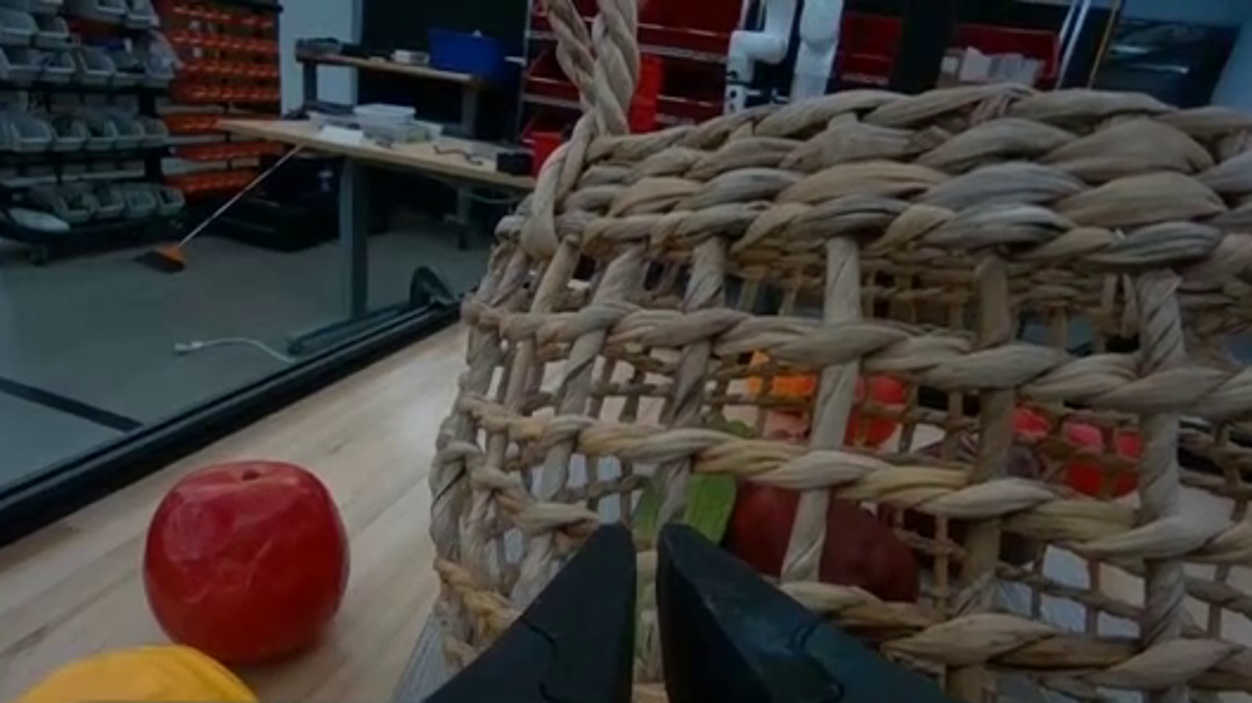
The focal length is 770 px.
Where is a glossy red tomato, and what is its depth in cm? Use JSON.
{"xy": [244, 555], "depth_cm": 29.6}
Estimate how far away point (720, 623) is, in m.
0.076
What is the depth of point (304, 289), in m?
3.360
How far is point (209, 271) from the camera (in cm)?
342.6
